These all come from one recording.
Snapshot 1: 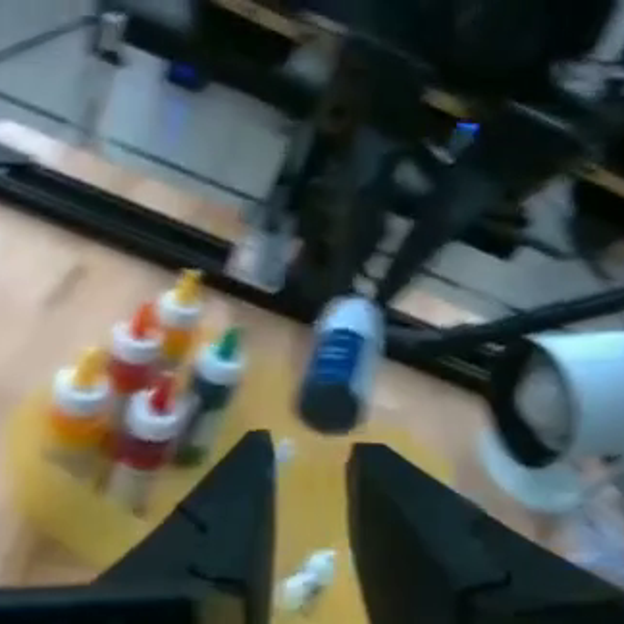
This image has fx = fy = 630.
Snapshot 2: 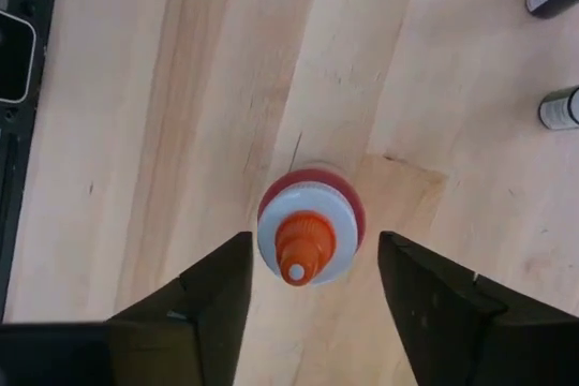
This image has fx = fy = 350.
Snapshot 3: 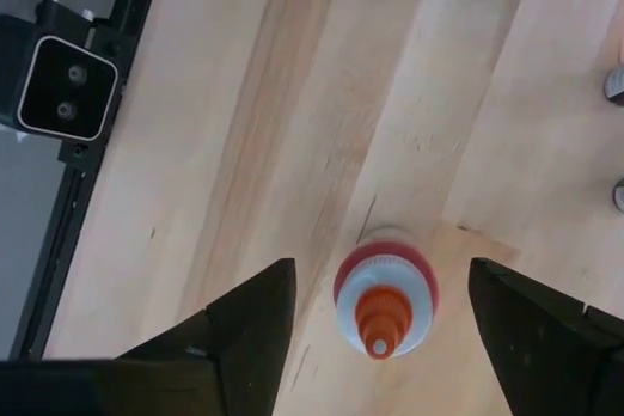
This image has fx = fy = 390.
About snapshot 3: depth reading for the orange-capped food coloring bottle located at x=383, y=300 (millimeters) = 102
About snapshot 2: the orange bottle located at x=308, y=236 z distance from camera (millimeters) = 82
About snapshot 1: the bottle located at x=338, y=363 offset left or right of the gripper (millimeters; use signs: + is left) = -9
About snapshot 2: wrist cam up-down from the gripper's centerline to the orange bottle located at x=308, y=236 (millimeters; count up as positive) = 17
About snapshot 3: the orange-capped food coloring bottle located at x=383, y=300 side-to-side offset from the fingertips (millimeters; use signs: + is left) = 3
